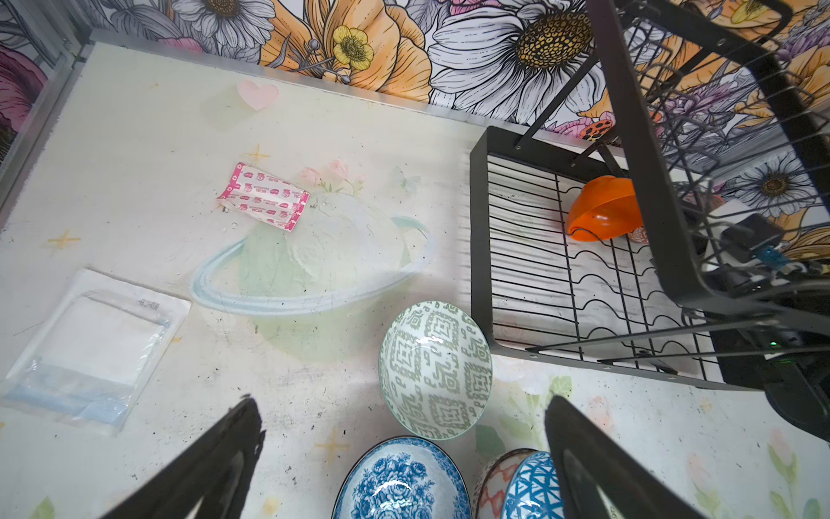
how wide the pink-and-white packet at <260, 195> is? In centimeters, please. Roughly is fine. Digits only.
5
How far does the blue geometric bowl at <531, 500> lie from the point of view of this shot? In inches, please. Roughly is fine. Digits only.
9
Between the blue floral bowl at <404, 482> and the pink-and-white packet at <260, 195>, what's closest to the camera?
blue floral bowl
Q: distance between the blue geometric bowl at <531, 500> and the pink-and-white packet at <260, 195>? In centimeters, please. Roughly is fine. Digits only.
39
